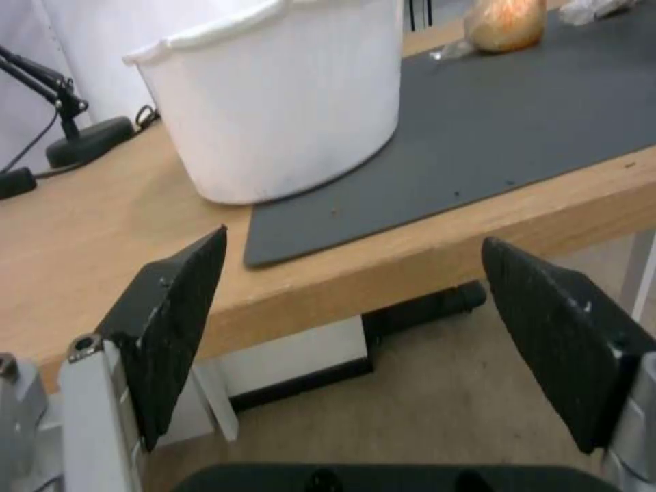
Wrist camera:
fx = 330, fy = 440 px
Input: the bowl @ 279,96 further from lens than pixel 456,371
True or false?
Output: false
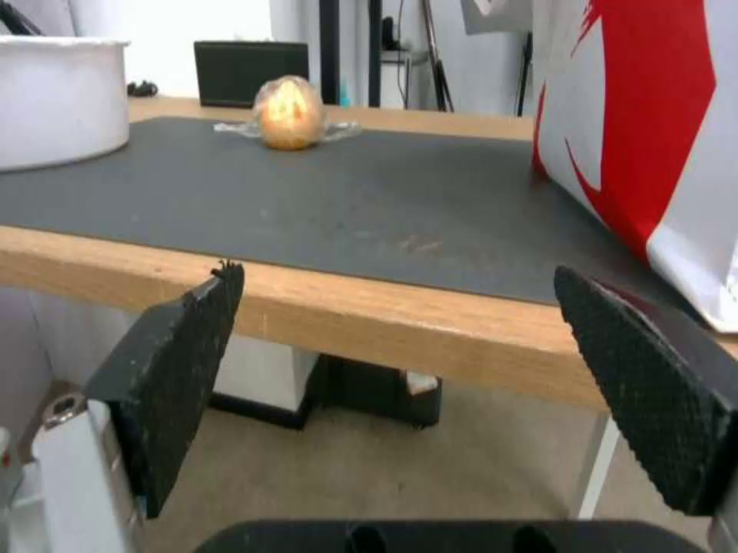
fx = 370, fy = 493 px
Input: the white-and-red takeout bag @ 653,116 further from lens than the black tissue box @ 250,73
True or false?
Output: false
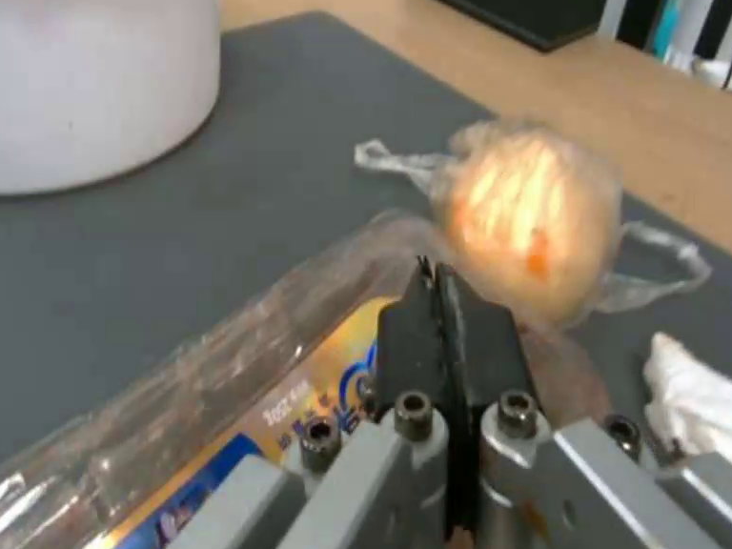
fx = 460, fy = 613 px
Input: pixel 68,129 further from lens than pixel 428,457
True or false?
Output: true
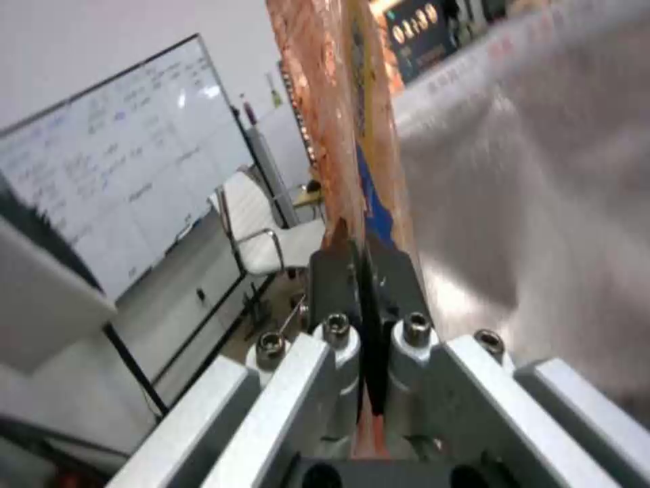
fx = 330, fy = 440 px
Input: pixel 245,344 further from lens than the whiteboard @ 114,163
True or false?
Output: true
